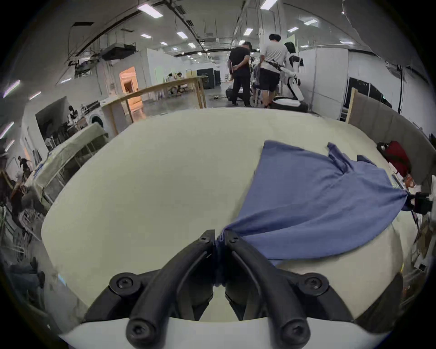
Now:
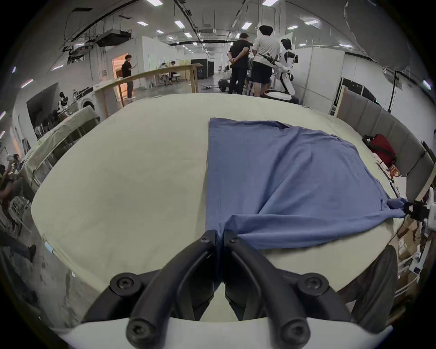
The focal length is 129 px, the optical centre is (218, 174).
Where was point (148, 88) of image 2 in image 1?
[157, 99]
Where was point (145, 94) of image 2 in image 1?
[153, 108]
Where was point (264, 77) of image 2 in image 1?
[272, 84]
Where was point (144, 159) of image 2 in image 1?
[146, 201]
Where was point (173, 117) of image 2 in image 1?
[177, 142]
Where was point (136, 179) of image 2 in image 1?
[138, 226]
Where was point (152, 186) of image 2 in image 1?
[155, 238]
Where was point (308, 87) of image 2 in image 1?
[316, 91]
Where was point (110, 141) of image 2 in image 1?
[113, 170]
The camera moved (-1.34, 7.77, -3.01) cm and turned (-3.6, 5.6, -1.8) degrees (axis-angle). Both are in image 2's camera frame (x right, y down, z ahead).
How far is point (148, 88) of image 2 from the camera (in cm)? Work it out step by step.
Same point in image 1: (157, 99)
Lens distortion: too large to triangulate
Depth ≈ 485.9 cm
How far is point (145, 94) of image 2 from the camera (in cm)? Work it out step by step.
Same point in image 1: (153, 108)
Lens distortion: too large to triangulate
Depth ≈ 400.2 cm
